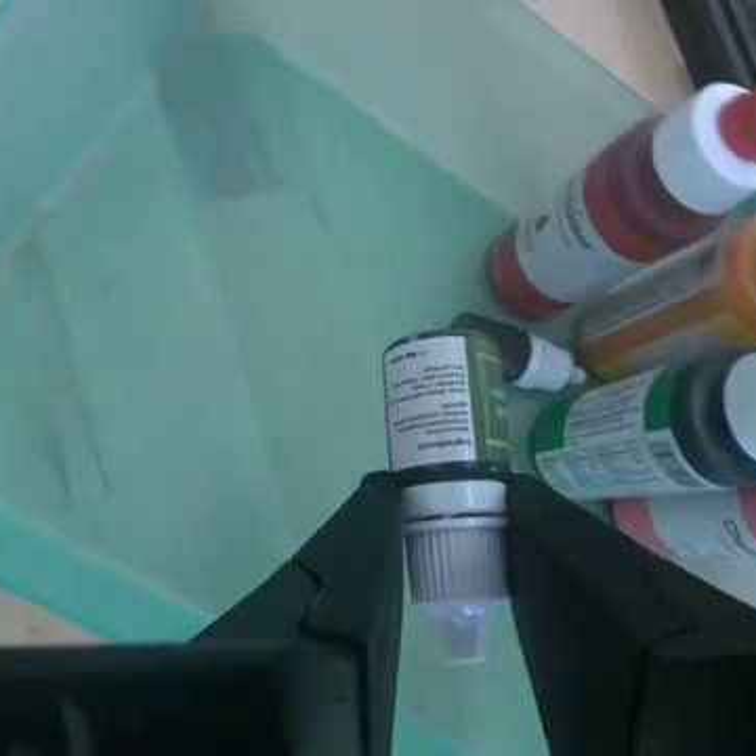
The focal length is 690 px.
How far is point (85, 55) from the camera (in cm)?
20.9
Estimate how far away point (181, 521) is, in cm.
19.0
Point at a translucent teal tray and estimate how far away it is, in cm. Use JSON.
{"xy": [59, 316], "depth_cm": 19.1}
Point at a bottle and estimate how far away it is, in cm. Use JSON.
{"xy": [652, 196], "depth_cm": 16.9}
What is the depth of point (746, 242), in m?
0.178
